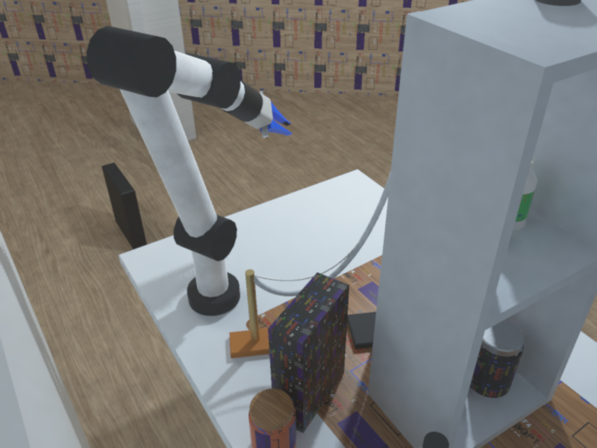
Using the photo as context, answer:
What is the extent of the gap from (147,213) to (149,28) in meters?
0.86

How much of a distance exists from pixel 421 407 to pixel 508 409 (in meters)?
0.20

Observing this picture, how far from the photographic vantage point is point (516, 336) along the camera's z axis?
907mm

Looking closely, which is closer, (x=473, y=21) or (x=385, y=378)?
(x=473, y=21)

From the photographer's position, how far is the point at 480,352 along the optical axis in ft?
3.00

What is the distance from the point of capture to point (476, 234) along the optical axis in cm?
61.4

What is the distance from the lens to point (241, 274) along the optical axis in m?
1.24

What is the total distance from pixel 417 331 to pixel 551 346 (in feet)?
0.91

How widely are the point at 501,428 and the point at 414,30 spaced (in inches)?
25.79

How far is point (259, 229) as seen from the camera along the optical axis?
1369mm

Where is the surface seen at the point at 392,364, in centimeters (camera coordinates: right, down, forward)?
(14.6, 21.7, 87.3)

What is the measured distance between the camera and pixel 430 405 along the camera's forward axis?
2.674ft

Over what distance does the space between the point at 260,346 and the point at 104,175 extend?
1461 millimetres

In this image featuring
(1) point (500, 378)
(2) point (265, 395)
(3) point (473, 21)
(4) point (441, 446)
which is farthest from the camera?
(1) point (500, 378)

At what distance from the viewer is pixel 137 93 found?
775mm

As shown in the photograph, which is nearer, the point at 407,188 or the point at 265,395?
the point at 407,188

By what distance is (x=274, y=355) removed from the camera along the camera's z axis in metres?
0.85

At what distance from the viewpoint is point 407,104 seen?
0.64 meters

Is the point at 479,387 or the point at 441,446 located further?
the point at 479,387

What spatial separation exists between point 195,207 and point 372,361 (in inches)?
15.66

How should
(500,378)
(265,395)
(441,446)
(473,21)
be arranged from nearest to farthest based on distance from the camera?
1. (473,21)
2. (441,446)
3. (265,395)
4. (500,378)

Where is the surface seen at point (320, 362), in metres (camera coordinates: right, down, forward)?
(0.035, 0.218, 0.888)

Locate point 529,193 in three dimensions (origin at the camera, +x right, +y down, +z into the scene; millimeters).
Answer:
(319, -42, 777)
